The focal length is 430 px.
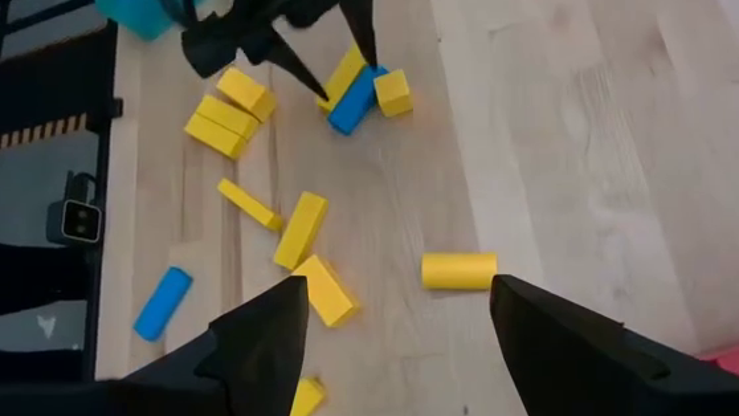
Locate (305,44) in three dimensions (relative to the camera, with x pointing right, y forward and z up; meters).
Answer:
(-0.073, 0.488, 0.185)

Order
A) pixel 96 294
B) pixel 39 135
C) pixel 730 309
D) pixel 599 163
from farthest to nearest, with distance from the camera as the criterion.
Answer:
pixel 39 135
pixel 96 294
pixel 599 163
pixel 730 309

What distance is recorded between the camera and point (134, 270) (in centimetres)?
46.6

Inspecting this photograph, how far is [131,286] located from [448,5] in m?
0.453

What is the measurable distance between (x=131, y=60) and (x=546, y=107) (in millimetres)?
516

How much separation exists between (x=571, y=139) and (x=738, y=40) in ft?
0.505

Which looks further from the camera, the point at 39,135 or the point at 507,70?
the point at 39,135

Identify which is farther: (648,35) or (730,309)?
(648,35)

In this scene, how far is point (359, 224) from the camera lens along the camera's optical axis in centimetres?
41.0

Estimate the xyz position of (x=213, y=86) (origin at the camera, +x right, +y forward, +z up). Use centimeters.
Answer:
(-18.6, 50.9, 14.4)

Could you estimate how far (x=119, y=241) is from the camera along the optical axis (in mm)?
484

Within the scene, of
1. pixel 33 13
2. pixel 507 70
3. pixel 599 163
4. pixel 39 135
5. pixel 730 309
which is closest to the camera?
pixel 730 309

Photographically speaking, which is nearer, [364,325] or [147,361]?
[364,325]

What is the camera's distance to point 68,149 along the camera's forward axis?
1.712 m

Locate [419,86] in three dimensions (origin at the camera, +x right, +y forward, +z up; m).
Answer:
(0.049, 0.433, 0.121)

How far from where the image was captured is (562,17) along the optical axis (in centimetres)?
41.2

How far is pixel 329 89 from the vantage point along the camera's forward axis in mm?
445

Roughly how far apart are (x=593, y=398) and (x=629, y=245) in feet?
1.065

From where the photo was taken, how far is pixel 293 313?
0.088 metres

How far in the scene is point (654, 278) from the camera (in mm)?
331

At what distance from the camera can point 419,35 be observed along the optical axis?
450mm

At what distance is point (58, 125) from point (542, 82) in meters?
2.020

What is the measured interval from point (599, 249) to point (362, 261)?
0.200 m
